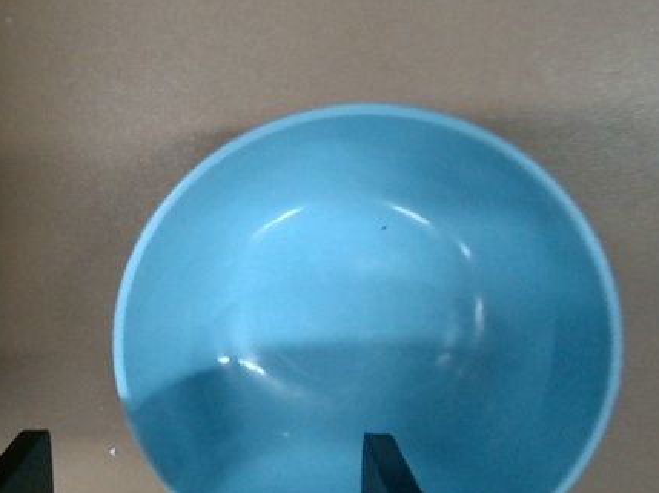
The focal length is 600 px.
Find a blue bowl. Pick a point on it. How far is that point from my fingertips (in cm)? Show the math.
Where the fingertips would meet: at (205, 474), depth ≈ 16.4 cm
Blue bowl: at (363, 269), depth ≈ 20.6 cm
Ahead = object depth - fingertip depth = 20.6 - 16.4 = 4.2 cm
Right of the fingertips ≈ 5.2 cm
Down from the fingertips ≈ -5.5 cm
Straight-line distance = √(ahead² + right² + down²) = √(4.2² + 5.2² + (-5.5)²) = 8.7 cm
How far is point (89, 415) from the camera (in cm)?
23.0
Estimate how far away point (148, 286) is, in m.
0.17
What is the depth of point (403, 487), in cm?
12.3
